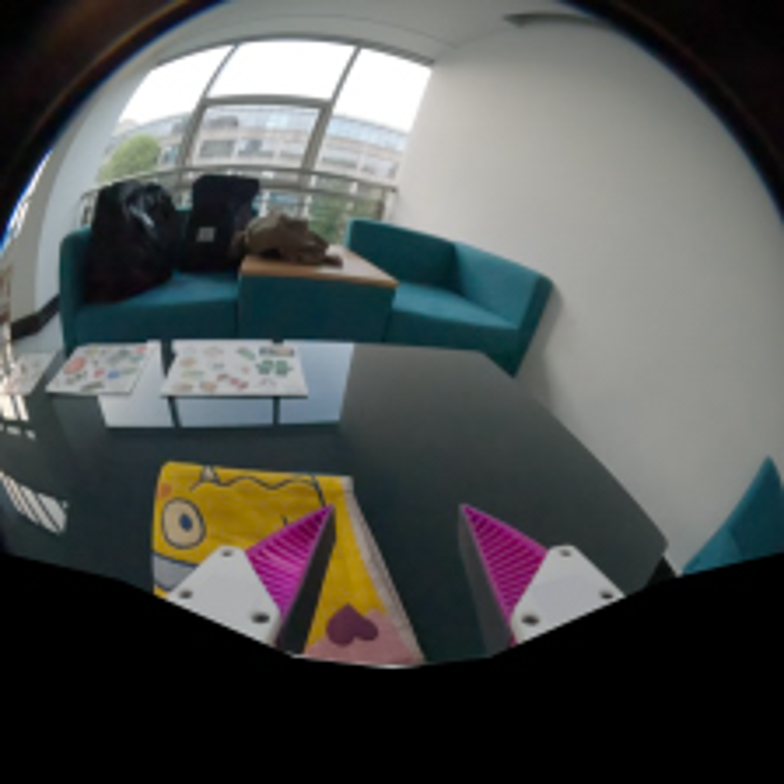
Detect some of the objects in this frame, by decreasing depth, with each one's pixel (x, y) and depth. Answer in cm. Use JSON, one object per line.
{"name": "teal sofa", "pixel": [456, 295], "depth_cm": 145.8}
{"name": "black backpack", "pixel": [222, 204], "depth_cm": 88.7}
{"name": "wooden top side table", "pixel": [351, 271], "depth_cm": 88.4}
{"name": "brown bag", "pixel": [271, 236], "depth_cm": 76.4}
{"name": "yellow cartoon cloth", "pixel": [358, 617], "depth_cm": 16.0}

